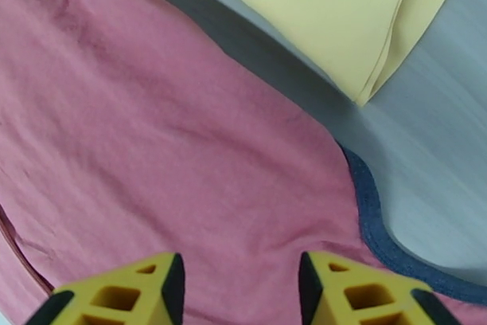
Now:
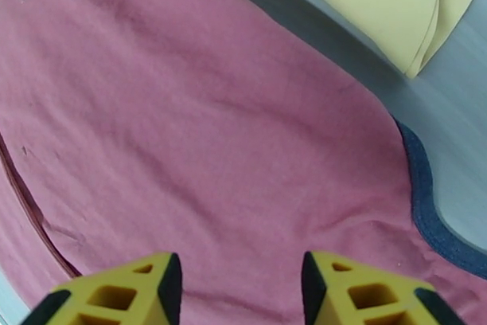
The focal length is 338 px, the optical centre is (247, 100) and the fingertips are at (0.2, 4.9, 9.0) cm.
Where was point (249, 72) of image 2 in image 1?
[202, 100]
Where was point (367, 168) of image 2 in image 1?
[314, 193]
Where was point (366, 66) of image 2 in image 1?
[316, 93]
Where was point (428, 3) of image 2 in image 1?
[380, 33]
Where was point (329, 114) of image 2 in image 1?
[277, 142]
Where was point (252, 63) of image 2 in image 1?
[205, 92]
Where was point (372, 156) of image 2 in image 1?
[318, 182]
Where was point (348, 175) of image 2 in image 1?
[297, 199]
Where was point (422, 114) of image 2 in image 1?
[372, 139]
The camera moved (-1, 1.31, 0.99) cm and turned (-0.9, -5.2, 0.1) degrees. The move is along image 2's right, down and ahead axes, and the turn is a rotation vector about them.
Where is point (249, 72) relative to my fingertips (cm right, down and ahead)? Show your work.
In image 1: (202, 100)
Lens distortion: small
Without the rotation = (202, 100) rotated by (0.9, 5.2, -0.1) degrees = (233, 95)
Disparity in y = 95 - 72 = 23 px
Pixels from centre = 95 - 100 = -5 px
Depth = (focal length · move down - pixels from centre · move ahead) / disparity = (338 · 1.31 - (-5) · 0.99) / 23 = (442.78 - (-4.95)) / 23 = 447.73 / 23 = 19.5 cm
Right of the camera = (x - centre x) · depth / focal length = (249 - 247) · 19.5 / 338 = 0.1 cm
Down from the camera = (y - centre y) · depth / focal length = (72 - 100) · 19.5 / 338 = -1.6 cm
From the fingertips = (right, down, depth) - fingertips = (0.1, -1.6, 19.5) - (0.2, 4.9, 9.0) = (-0.1, -6.5, 10.5) cm
Between the fingers? no
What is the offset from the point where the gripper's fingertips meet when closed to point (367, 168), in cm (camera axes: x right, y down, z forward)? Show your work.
In image 1: (314, 193)
Lens distortion: too large to triangulate
Depth by eye ≈ 17.2 cm
Right of the camera ≈ 6.5 cm
Down from the camera ≈ 3.7 cm
From the fingertips = (right, down, depth) - fingertips = (6.5, 3.7, 17.2) - (0.2, 4.9, 9.0) = (6.3, -1.2, 8.2) cm
Between the fingers? no
